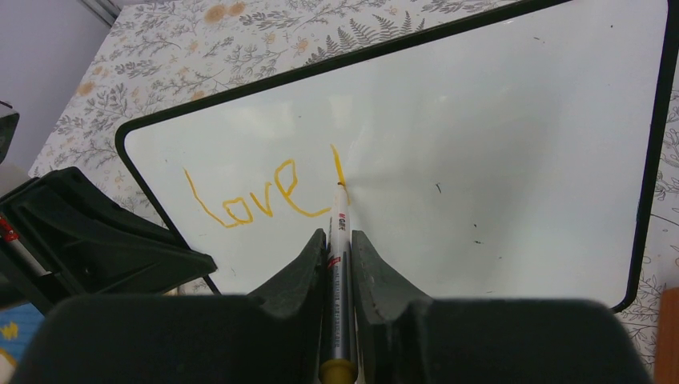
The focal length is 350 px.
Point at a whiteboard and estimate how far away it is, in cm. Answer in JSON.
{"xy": [484, 126], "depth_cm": 18.1}
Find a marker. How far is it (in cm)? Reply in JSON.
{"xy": [338, 367], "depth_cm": 8.2}
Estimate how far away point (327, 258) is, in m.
0.125
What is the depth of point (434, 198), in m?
0.206
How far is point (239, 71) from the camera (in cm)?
48.2
